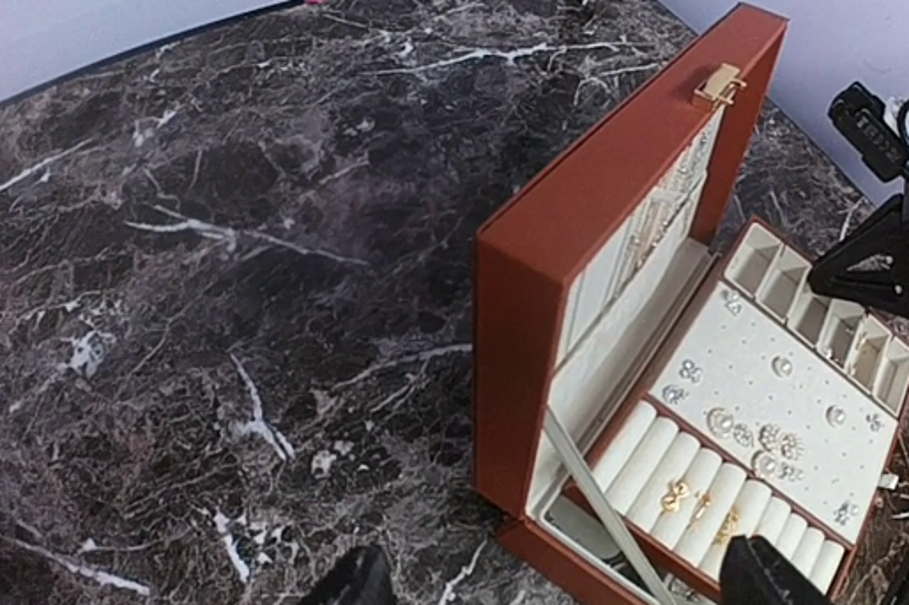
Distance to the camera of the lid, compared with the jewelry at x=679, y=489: closer.
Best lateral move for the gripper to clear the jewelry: left.
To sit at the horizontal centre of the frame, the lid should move left.
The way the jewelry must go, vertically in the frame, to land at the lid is up.
